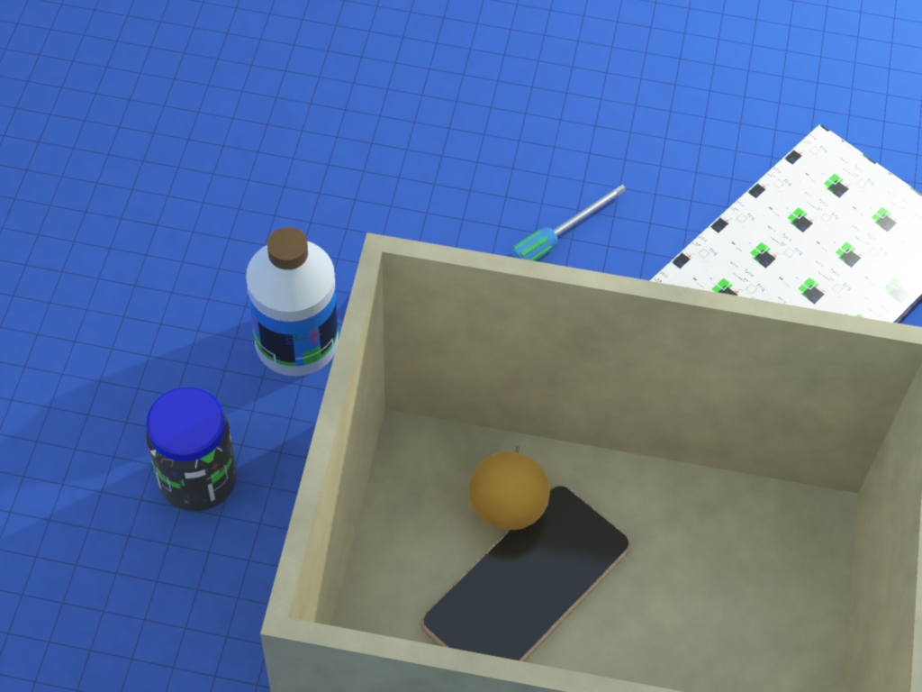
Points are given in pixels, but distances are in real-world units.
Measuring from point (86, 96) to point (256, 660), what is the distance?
21.73 inches

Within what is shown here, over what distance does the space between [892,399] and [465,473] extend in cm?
32.9

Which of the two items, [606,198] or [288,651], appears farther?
[606,198]

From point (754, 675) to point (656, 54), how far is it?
593mm

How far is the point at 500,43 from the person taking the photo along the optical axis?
1.590m

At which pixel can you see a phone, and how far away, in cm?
[528,581], 130.1 cm

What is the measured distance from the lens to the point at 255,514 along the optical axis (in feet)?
4.382

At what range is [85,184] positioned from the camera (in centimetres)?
149.4

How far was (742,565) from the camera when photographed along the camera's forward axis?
132.1 centimetres

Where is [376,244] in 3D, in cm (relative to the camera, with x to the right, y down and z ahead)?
(-5.8, -6.9, 120.2)

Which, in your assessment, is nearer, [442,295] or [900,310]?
[442,295]

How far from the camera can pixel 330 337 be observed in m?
1.384

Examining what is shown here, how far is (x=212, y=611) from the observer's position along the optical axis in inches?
50.91

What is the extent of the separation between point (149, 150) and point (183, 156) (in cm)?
3.0

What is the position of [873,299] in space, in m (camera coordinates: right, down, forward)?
(0.338, -0.038, 1.437)

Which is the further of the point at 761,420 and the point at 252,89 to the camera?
the point at 252,89

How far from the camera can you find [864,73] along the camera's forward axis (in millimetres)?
1584

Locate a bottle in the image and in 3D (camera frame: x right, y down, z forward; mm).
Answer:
(293, 304), at (-126, -31, 1318)

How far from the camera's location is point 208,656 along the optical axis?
127.5cm
